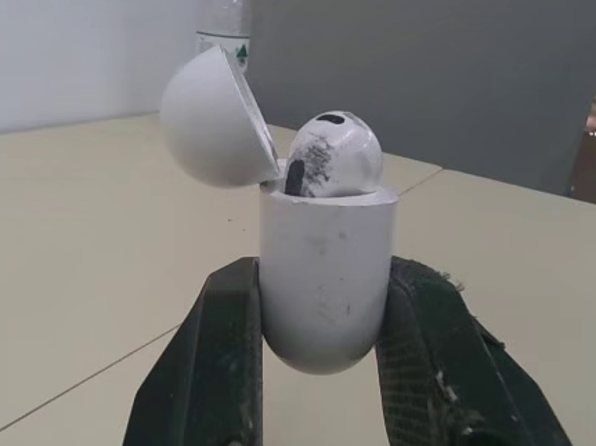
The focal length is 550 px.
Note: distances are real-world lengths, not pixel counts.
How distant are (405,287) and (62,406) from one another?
0.646 ft

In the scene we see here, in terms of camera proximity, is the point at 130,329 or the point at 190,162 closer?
the point at 190,162

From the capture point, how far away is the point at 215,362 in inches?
2.58

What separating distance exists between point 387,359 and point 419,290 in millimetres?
12

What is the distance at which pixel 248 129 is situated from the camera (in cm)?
7.3

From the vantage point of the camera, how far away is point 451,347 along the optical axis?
0.068m

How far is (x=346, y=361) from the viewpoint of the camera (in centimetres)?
8.3

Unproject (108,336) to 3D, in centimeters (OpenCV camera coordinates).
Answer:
(-9.7, 5.8, 27.5)

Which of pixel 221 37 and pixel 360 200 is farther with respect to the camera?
pixel 221 37

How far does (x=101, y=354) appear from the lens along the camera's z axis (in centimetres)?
26.1

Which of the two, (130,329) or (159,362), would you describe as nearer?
(159,362)

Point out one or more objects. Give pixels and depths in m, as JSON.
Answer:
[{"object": "case", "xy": [325, 272], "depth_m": 0.077}]

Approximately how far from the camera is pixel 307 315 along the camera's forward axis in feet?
0.259

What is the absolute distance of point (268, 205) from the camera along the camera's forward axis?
78 millimetres

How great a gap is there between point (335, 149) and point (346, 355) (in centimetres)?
3.1

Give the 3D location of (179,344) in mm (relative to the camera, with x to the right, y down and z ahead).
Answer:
(-15, 16, 70)

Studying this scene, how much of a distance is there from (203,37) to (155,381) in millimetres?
615

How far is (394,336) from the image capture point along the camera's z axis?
80 millimetres
